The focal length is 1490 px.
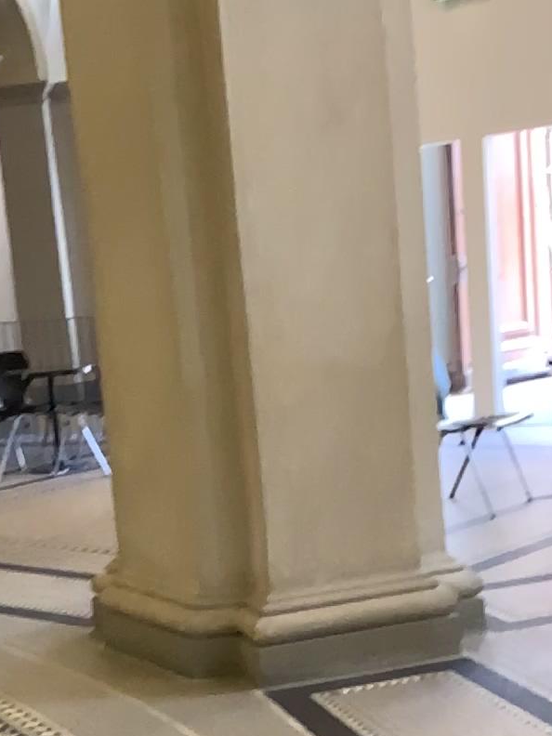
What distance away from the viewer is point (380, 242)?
15.8ft

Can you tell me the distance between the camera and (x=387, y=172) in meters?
4.83

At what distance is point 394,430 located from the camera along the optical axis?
489 centimetres

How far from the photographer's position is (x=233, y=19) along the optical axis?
15.5 feet

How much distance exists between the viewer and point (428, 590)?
16.1 feet

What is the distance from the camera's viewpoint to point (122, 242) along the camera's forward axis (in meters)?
5.00

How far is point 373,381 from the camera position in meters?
4.83

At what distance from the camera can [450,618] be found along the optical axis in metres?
4.92

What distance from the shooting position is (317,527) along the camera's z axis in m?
4.83
